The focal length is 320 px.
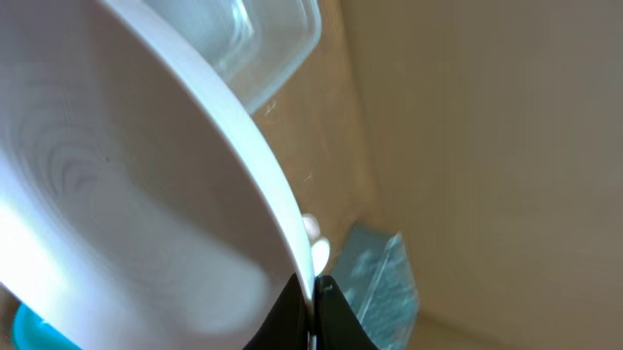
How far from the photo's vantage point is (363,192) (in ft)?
2.54

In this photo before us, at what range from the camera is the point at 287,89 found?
48.0 centimetres

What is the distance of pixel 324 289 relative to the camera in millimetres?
80

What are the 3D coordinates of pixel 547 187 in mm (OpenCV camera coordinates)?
(440, 19, 586)

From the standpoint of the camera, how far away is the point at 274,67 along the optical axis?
0.33 m

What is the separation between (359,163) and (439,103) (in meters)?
0.22

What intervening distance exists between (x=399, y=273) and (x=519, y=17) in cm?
67.3

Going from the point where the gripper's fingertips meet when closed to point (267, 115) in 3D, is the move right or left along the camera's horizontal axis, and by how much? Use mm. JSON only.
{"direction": "left", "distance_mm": 64}

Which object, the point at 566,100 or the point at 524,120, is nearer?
the point at 566,100

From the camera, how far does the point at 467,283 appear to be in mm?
921

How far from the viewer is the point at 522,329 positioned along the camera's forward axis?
930 mm

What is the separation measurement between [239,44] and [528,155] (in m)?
0.53

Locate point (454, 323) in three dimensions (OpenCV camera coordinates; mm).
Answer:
(507, 526, 1125)

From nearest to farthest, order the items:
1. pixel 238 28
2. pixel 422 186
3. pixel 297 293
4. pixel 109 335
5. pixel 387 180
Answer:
pixel 297 293 → pixel 109 335 → pixel 238 28 → pixel 422 186 → pixel 387 180

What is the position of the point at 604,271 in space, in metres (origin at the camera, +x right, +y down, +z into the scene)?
(0.602, 0.196, 0.646)

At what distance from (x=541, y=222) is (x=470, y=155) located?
0.681ft

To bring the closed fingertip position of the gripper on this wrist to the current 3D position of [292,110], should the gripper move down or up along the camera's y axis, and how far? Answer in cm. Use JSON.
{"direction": "up", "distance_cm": 13.9}

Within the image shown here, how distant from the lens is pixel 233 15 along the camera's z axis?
371mm

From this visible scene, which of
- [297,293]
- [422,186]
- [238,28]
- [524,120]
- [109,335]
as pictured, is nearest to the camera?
[297,293]

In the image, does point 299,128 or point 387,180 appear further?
point 387,180

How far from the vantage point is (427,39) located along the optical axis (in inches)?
20.73

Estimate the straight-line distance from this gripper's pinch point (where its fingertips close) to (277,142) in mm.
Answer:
401

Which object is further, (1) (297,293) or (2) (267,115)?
(2) (267,115)

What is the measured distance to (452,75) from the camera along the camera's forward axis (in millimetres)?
544

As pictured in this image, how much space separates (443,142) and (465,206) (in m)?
0.18

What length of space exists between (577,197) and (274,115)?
22.14 inches

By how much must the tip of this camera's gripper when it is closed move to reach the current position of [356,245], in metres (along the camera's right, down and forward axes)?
(0.104, 0.126, 0.641)
